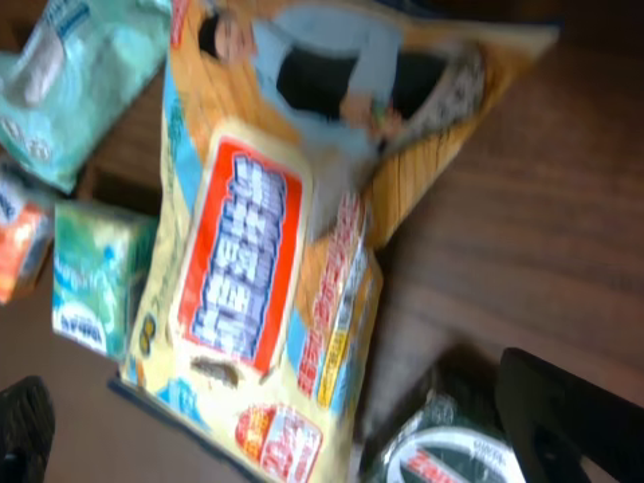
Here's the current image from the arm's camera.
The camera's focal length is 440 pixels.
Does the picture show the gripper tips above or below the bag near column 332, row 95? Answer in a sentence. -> In the picture, the gripper tips are below the bag near column 332, row 95.
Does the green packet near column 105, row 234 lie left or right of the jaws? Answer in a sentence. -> To line up with the green packet near column 105, row 234, the gripper must shift left.
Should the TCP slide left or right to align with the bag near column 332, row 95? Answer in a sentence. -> To reach the bag near column 332, row 95, the hand has to go right.
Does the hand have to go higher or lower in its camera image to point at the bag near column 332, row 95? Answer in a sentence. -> Aiming the end effector at the bag near column 332, row 95 requires, in the camera image, a move up.
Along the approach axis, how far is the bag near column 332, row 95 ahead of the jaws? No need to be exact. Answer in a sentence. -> The approach-axis offset between the TCP and the bag near column 332, row 95 is 0.06 metres.
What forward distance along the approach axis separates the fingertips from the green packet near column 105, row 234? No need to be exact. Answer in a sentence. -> Looking down the gripper's axis, the fingertips are behind the green packet near column 105, row 234 by 0.12 metres.
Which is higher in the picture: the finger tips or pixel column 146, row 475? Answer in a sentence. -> In the picture, the finger tips appear higher than pixel column 146, row 475.
